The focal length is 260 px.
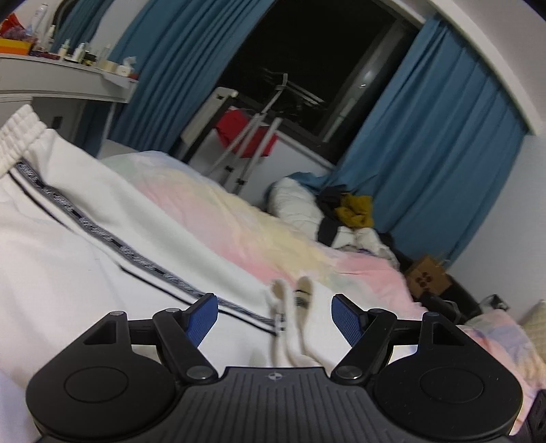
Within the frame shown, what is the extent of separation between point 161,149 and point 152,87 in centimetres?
46.9

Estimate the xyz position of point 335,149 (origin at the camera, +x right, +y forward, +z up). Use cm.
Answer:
(42.8, 177.5, 63.5)

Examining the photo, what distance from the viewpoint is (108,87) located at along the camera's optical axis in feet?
3.37

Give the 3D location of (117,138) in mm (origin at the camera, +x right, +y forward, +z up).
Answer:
(-1185, 1505, 718)

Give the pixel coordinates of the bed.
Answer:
(239,218)

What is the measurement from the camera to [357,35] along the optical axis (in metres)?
1.43

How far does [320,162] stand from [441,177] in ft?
3.15

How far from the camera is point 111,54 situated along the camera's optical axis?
3.989 ft

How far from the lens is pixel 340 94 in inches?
64.11

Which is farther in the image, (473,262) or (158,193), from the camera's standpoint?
(473,262)

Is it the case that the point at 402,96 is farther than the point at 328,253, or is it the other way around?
the point at 402,96

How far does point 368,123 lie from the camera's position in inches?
55.89

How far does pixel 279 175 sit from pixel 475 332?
1518 millimetres

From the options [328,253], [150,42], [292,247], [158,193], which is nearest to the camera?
[158,193]

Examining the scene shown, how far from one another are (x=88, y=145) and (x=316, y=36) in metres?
1.92

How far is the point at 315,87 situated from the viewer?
1.63 metres

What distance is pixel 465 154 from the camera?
1.53 m

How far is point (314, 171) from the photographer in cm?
167.2
